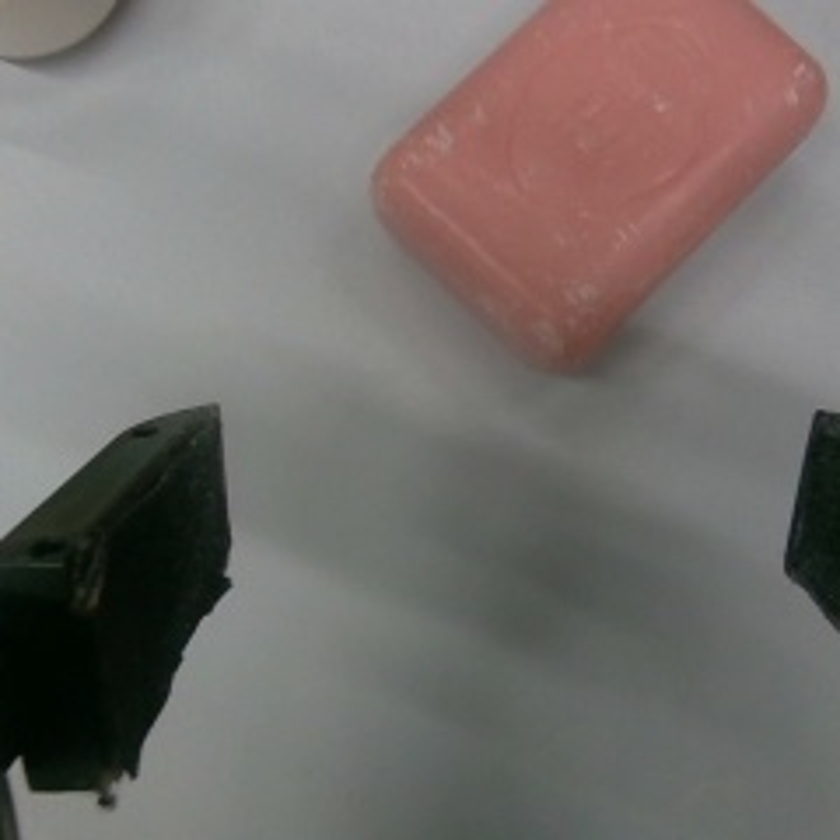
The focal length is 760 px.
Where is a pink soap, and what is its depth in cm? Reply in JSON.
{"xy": [600, 169], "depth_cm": 13.2}
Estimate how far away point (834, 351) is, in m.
0.16
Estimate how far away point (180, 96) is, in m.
0.17
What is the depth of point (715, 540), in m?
0.15
